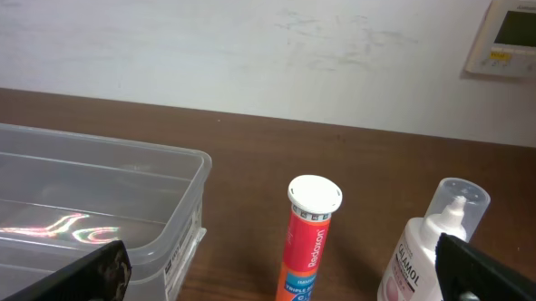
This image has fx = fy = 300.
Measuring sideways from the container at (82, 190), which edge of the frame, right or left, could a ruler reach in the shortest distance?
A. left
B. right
A.
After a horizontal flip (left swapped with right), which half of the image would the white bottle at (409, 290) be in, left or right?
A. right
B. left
B.
